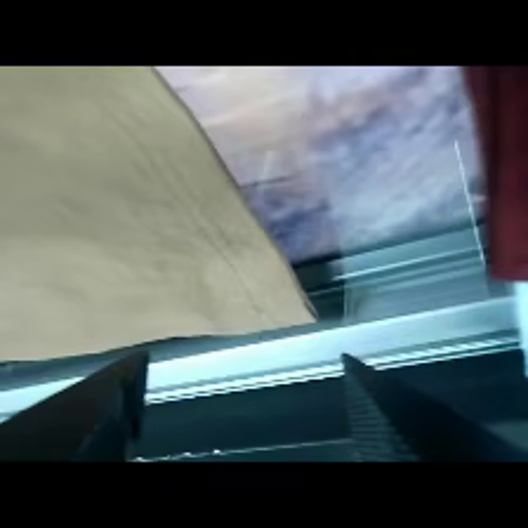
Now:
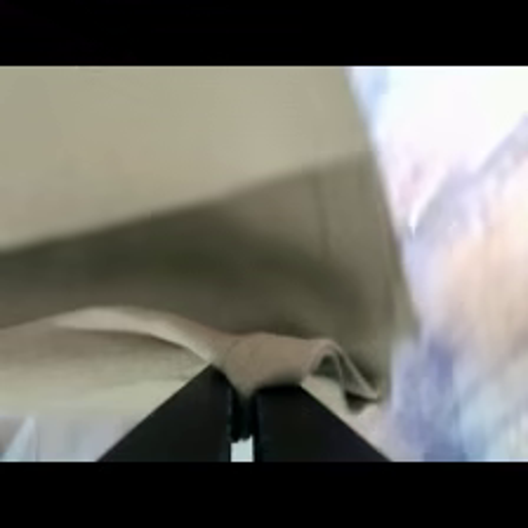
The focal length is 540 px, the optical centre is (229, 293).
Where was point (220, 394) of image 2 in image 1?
on the gripper
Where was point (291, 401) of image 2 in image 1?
on the gripper
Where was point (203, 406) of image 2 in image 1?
on the gripper
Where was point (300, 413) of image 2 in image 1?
on the gripper
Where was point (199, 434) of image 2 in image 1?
on the gripper
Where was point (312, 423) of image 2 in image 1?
on the gripper
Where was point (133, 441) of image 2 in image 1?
on the gripper
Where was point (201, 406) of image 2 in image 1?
on the gripper
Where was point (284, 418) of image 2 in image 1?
on the gripper
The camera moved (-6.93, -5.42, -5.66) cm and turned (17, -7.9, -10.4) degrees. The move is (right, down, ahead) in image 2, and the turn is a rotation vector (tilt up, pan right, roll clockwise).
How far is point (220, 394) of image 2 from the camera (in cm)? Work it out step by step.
Same point in image 1: it moves with the camera, so can't triangulate
Estimated depth ≈ 12.9 cm
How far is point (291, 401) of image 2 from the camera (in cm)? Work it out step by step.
Same point in image 1: it moves with the camera, so can't triangulate
Estimated depth ≈ 12.6 cm
